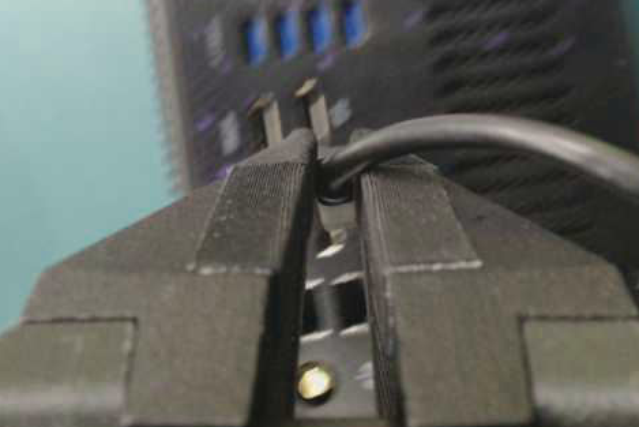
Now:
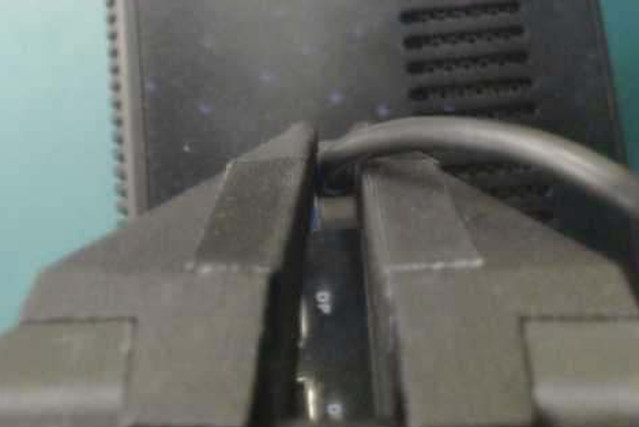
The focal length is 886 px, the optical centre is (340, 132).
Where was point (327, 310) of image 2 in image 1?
[342, 122]
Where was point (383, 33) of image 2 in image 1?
out of view
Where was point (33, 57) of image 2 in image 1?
out of view
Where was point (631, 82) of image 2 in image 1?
out of view
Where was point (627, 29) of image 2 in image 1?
out of view
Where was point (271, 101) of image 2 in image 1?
out of view
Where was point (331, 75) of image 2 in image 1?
out of view
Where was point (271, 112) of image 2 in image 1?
out of view
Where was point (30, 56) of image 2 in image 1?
out of view
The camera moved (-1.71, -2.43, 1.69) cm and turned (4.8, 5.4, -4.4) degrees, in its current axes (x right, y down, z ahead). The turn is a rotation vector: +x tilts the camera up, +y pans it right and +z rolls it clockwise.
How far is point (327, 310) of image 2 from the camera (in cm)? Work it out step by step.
Match in image 1: (342, 122)
Lens distortion: small
Corrected for the turn = (342, 122) rotated by (-4.8, -5.4, 4.4) degrees = (256, 193)
Shift in y = 193 - 310 = -117 px
Pixels from centre = 193 - 132 = 61 px
Depth = (focal length * move down - pixels from centre * move ahead) / shift = (886 * (-2.43) - 61 * 1.69) / (-117) = (-2152.98 - 103.09) / (-117) = -2256.07 / (-117) = 19.3 cm
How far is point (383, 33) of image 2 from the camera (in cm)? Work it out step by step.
Match in image 1: out of view, so can't triangulate
Estimated depth ≈ 20.6 cm
